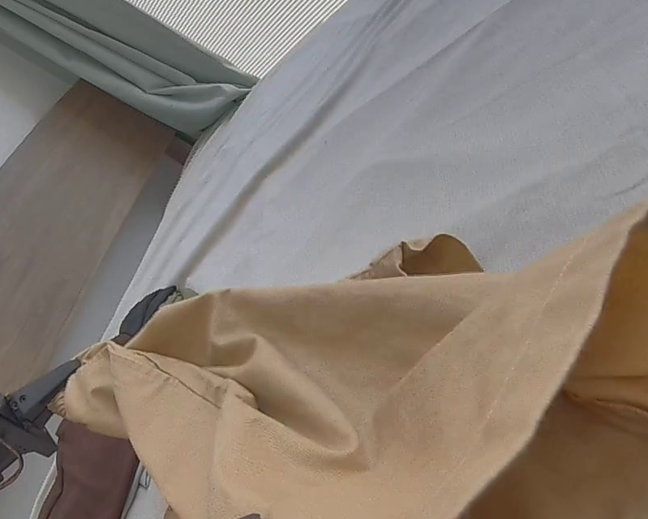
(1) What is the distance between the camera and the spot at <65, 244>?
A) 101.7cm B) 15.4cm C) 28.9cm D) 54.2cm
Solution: A) 101.7cm
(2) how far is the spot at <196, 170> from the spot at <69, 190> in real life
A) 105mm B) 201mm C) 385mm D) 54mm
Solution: C) 385mm
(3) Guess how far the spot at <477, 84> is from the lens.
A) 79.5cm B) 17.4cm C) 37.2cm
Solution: C) 37.2cm
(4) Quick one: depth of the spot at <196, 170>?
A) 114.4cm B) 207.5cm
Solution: A) 114.4cm
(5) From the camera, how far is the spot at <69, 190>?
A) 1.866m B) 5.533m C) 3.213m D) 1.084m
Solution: D) 1.084m
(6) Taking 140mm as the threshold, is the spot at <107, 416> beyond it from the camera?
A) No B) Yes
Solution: B) Yes
